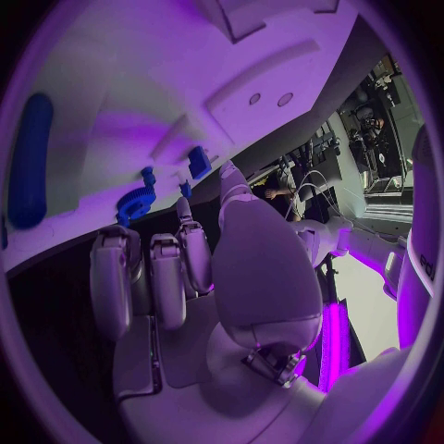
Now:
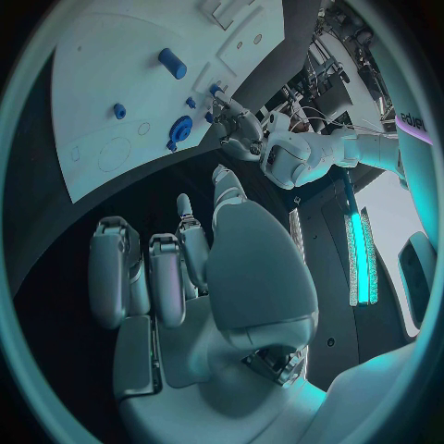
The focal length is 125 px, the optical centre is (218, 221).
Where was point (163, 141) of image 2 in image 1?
[109, 214]
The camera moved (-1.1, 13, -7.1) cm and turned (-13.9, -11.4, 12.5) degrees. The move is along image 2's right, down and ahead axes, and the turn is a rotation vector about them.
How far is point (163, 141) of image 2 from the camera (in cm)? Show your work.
Match in image 1: (109, 214)
Lens distortion: too large to triangulate
Estimated depth: about 24.5 cm
